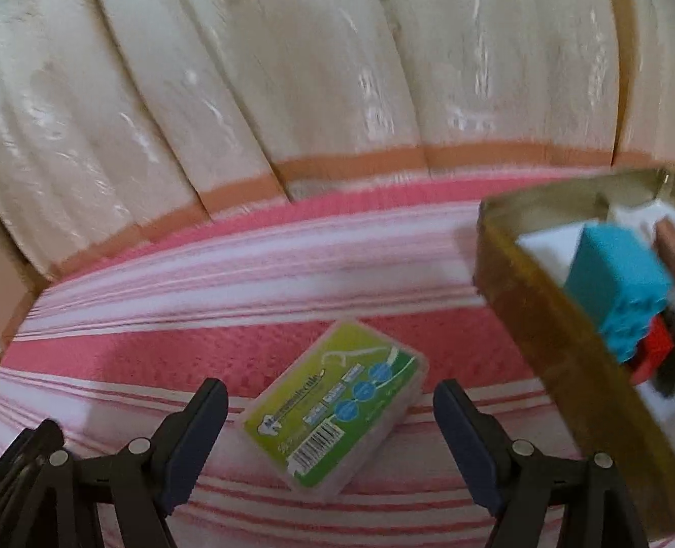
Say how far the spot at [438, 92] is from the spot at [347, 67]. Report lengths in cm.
The spot at [438, 92] and the spot at [347, 67] are 9.0 centimetres apart.
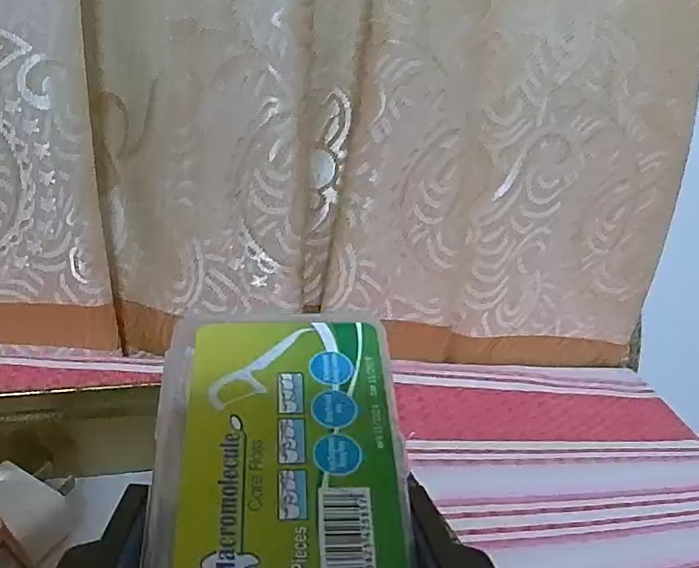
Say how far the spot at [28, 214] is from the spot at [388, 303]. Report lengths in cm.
The spot at [28, 214] and the spot at [388, 303] are 21.4 centimetres apart.
